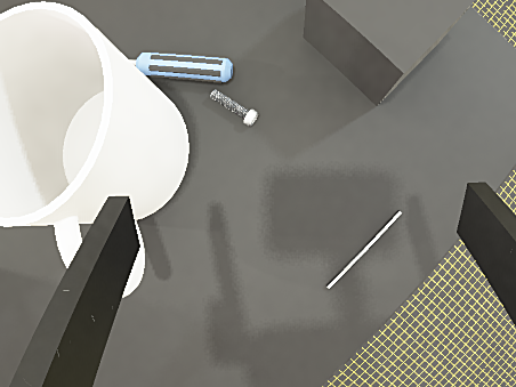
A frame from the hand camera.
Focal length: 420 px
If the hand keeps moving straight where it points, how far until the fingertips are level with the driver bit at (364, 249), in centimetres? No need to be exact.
8

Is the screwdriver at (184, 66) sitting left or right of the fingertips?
left

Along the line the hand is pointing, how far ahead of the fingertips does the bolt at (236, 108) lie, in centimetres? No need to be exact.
13

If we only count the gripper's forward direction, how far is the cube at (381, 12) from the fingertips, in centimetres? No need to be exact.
9

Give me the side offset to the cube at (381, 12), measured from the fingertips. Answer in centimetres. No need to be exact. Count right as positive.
5

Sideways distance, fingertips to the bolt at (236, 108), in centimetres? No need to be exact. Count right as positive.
-3

